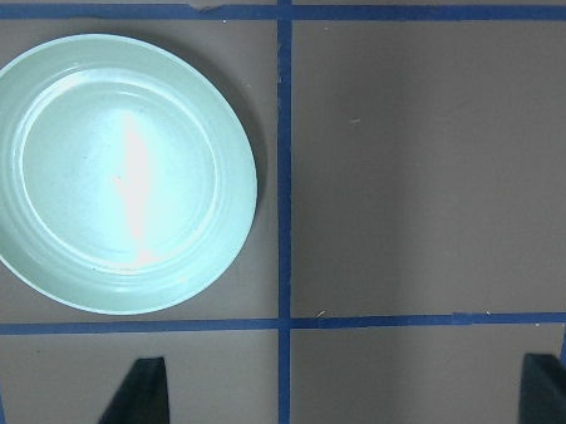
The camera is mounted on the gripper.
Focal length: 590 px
As far as I can tell, the point at (301, 381) is 49.2 centimetres from the camera.
As far as I can tell, the point at (449, 1) is 39.8 centimetres from the camera.
As far as I can tell, the point at (89, 212) is 43.2 centimetres from the camera.
As far as I can tell, the point at (186, 398) is 49.5 centimetres from the camera.
As far as I can tell, the point at (498, 109) is 42.1 centimetres from the camera.
As far as I can tell, the point at (535, 210) is 44.7 centimetres from the camera.
The direct distance between the point at (186, 398) and the point at (449, 1) works out to 37.0 centimetres.
